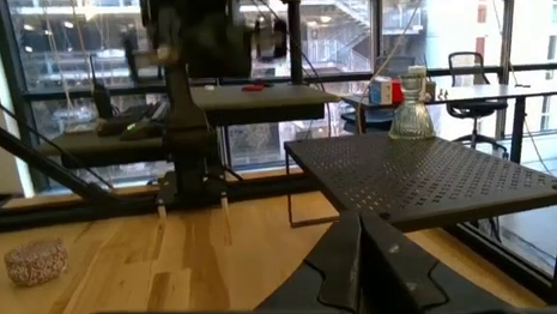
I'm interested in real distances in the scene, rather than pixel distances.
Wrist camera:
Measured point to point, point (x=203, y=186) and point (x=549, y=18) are 4.12 m apart.
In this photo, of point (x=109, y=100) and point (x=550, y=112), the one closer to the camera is point (x=109, y=100).
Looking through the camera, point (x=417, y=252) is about 0.08 m away.
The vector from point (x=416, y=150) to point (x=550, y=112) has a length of 4.17 m.
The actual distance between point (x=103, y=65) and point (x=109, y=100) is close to 1.84 m.
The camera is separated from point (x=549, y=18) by 3.47 m.
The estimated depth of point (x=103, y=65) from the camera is 3.11 m.
